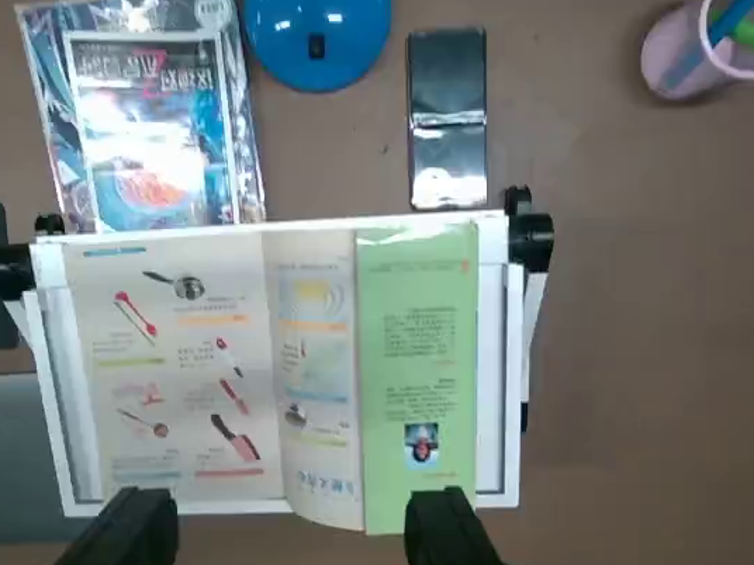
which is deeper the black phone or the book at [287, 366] The black phone
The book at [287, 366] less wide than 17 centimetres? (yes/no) No
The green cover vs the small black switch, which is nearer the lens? The green cover
